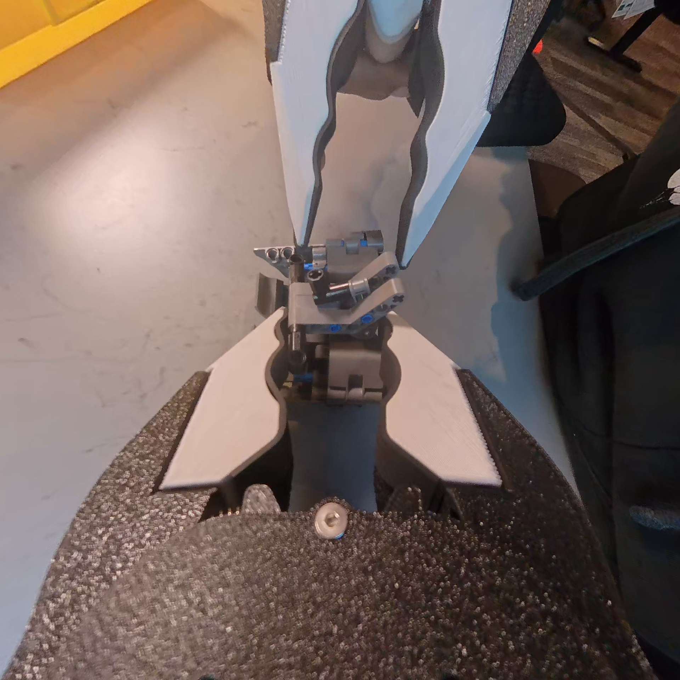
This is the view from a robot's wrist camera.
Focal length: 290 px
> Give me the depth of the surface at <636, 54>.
The surface at <636, 54> has a depth from the camera of 242.0 cm.
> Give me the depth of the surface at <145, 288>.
The surface at <145, 288> has a depth from the camera of 15.3 cm.
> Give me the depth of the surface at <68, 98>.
The surface at <68, 98> has a depth from the camera of 17.3 cm.
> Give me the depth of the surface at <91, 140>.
The surface at <91, 140> has a depth from the camera of 16.9 cm.
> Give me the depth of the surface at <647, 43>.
The surface at <647, 43> has a depth from the camera of 255.4 cm.
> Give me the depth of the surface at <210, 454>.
The surface at <210, 454> has a depth from the camera of 6.8 cm.
